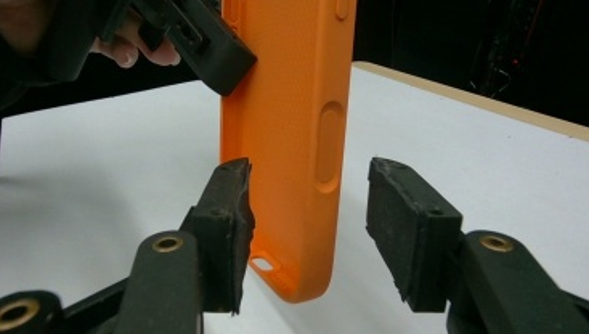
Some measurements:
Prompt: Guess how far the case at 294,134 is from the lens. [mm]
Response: 118

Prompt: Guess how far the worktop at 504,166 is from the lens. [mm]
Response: 316

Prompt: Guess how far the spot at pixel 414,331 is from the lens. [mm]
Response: 179

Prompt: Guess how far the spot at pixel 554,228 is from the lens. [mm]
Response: 246

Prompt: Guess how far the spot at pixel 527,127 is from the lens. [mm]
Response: 384

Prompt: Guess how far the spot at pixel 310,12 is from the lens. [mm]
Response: 108

